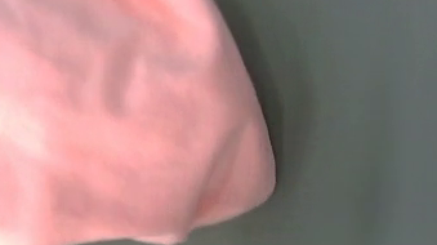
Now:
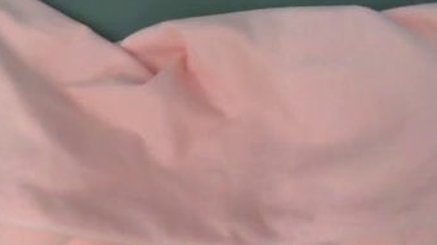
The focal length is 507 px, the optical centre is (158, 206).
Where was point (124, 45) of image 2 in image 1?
out of view
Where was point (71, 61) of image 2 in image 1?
out of view
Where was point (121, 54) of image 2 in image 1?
out of view
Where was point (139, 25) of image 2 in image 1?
out of view
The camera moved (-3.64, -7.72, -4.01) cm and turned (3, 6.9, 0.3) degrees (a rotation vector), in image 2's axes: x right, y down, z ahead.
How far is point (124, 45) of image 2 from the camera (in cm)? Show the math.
Match in image 1: out of view, so can't triangulate
Depth ≈ 31.3 cm
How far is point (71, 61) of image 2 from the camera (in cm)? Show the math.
Match in image 1: out of view, so can't triangulate
Depth ≈ 32.3 cm
